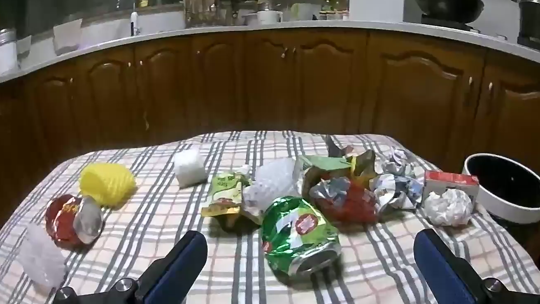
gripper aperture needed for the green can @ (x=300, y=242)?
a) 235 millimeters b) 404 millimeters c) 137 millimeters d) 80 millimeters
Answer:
d) 80 millimeters
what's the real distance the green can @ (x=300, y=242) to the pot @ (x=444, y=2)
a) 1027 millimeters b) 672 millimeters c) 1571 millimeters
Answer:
a) 1027 millimeters
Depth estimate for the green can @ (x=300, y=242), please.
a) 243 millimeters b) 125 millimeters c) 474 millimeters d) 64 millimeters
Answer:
a) 243 millimeters
